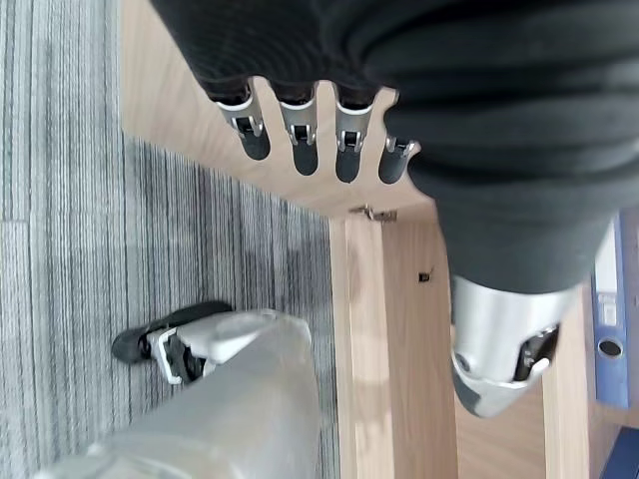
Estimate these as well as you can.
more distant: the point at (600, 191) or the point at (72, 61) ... the point at (72, 61)
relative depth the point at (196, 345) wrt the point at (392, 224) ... -35.0 cm
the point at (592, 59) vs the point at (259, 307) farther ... the point at (259, 307)
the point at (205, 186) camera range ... 58.8 cm
